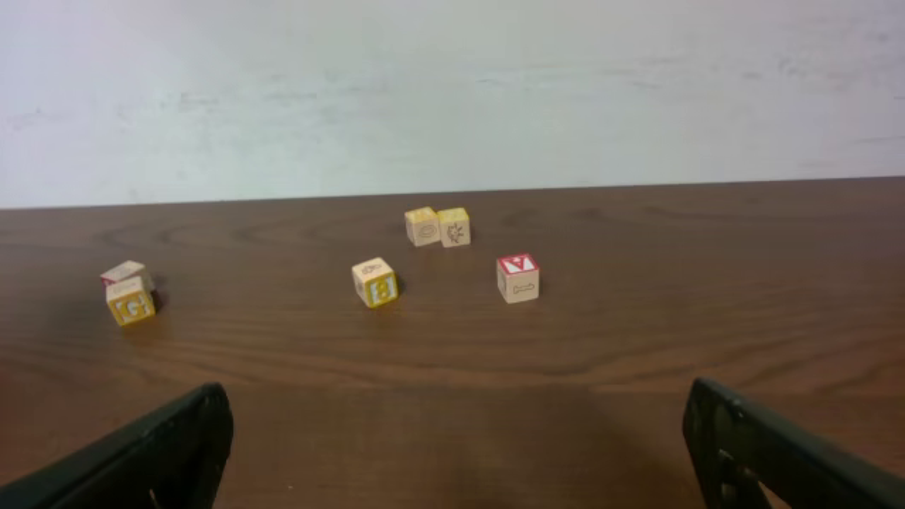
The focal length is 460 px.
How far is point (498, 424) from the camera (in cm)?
29.2
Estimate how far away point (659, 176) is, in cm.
56.0
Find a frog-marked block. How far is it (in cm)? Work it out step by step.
Pixel: (372, 273)
Edge pixels: (368, 260), (382, 303)
Apparent span = sqrt((382 - 368)^2 + (303 - 260)^2) = 45 px
Actual span: about 4.0 cm
Distance = focal length * actual span / apparent span = 460 * 4.0 / 45 = 40.9 cm
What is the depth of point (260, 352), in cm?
37.0
